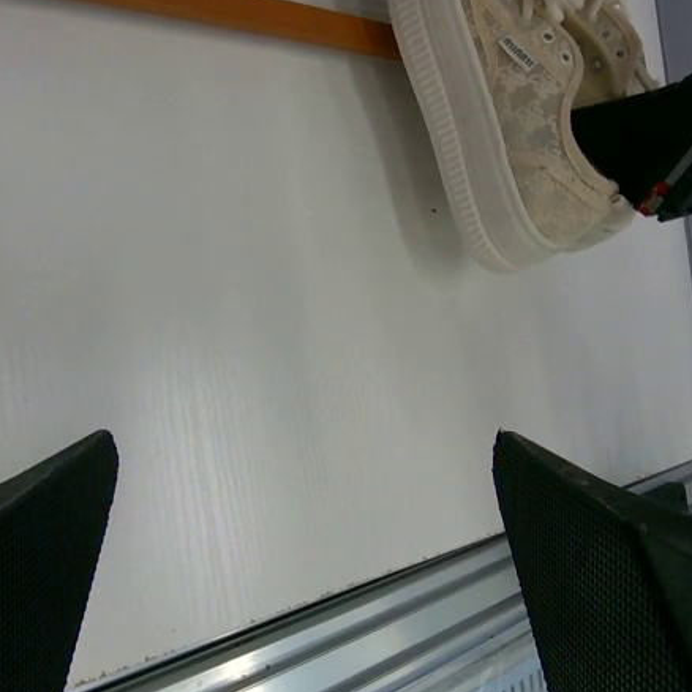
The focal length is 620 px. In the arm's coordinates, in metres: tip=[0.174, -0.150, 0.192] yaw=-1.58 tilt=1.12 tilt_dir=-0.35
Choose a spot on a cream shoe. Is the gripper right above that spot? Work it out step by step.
Cream shoe: pixel (522, 120)
Where the gripper would land: (94, 454)
Gap right in the image: about 0.198 m
Gap up in the image: about 0.187 m
Image right, in the arm's axes = (cos(yaw), sin(yaw)) = (cos(-1.58), sin(-1.58)) = (-0.009, -1.000)
Image up, in the arm's axes = (-sin(yaw), cos(yaw)) = (1.000, -0.009)
Move = gap right * image right + gap up * image up = 0.198 * (-0.009, -1.000) + 0.187 * (1.000, -0.009) = (0.185, -0.200) m
Target = tip + move = (0.174, -0.150) + (0.185, -0.200) = (0.359, -0.350) m
Length of the move = sqrt(0.185^2 + (-0.200)^2) = 0.272 m
Lined up (within 0.02 m)? 0.272 >= 0.02, so no
